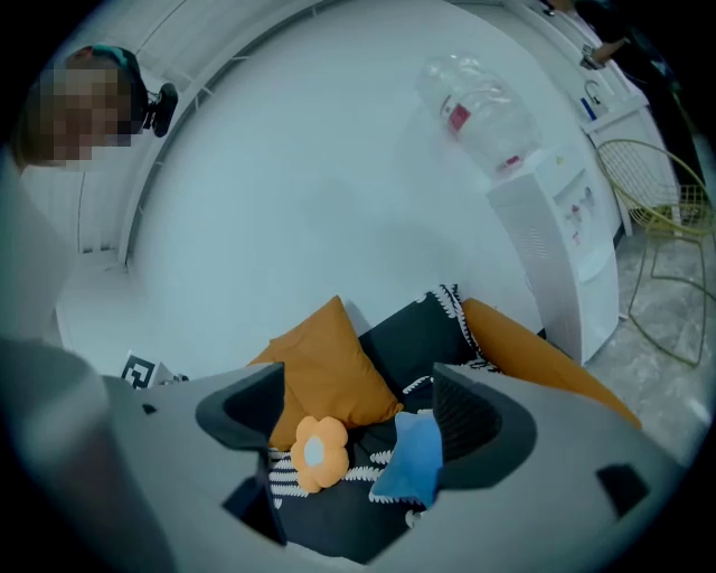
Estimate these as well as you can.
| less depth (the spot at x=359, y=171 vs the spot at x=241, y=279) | the spot at x=359, y=171 |
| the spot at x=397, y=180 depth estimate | 0.569 metres |
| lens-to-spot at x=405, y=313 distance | 0.619 metres |
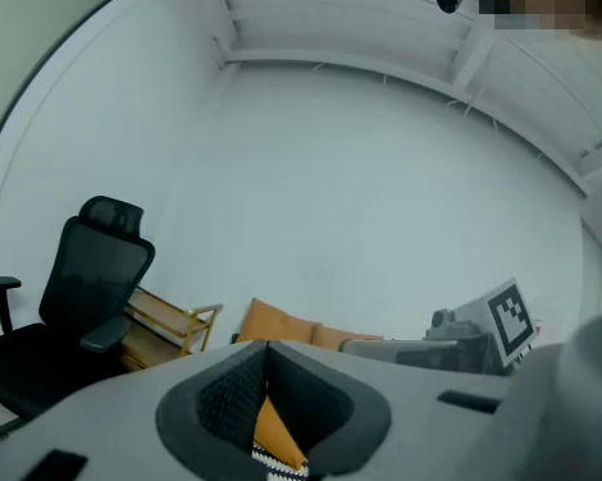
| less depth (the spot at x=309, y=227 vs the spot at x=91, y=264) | the spot at x=91, y=264 |
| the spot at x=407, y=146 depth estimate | 1.206 metres |
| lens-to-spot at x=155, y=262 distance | 1.056 metres |
